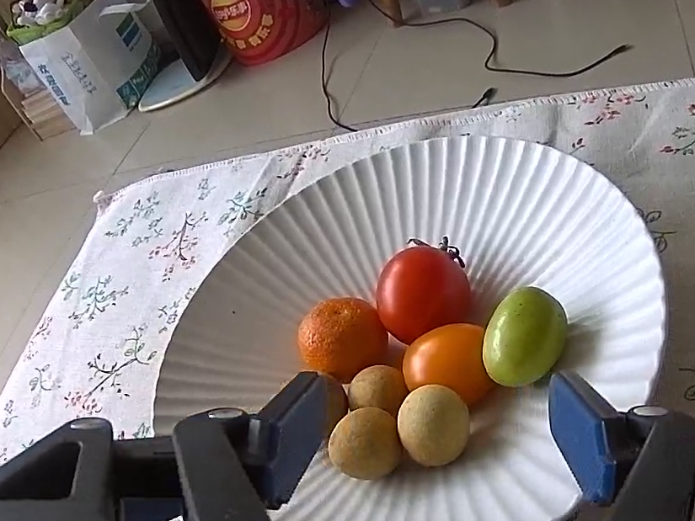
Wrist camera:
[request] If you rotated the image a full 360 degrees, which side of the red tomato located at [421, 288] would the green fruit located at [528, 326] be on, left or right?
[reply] right
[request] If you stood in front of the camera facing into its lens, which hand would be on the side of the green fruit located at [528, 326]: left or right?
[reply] left
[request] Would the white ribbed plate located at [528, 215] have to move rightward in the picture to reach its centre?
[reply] no
